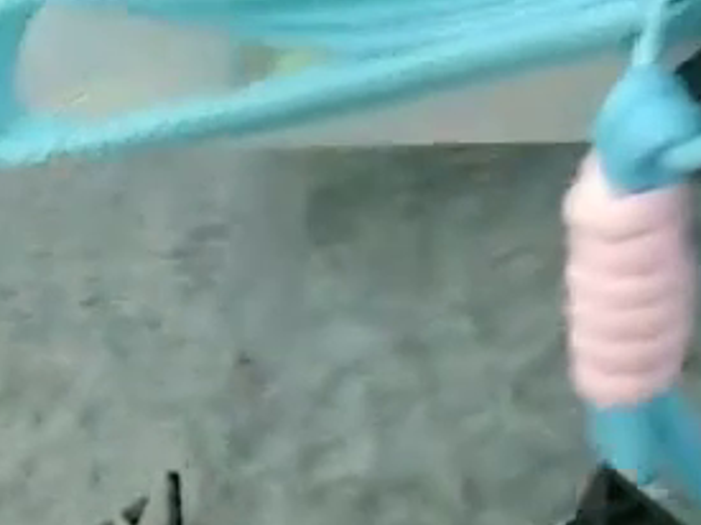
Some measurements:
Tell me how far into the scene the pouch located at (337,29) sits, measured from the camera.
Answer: ~16.6 cm
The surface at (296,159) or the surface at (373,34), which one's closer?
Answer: the surface at (373,34)
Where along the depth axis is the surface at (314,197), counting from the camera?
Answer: ~30.2 cm
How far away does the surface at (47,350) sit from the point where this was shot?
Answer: ~28.7 cm
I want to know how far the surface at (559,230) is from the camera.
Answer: ~27.7 cm
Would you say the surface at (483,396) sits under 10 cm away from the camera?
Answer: no
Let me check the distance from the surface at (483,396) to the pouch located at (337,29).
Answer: ~11.0 cm
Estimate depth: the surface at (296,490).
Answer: ~24.6 cm
